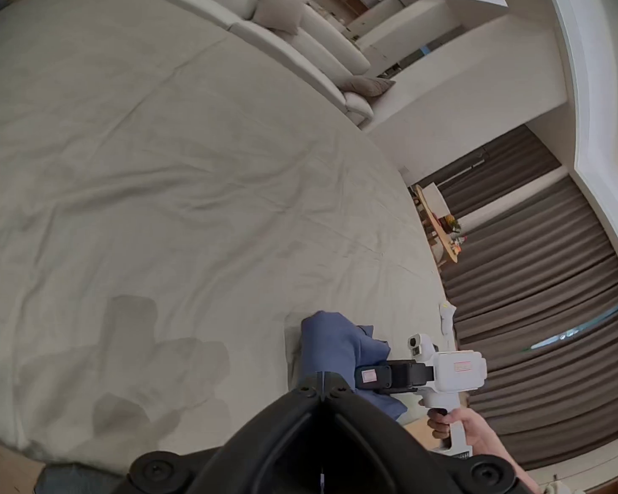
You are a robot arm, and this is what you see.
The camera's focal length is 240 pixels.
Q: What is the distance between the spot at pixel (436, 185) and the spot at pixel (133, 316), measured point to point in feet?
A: 13.5 ft
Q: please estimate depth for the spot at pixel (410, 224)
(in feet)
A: 2.8 ft
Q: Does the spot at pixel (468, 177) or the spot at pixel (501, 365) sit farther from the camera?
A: The spot at pixel (468, 177)
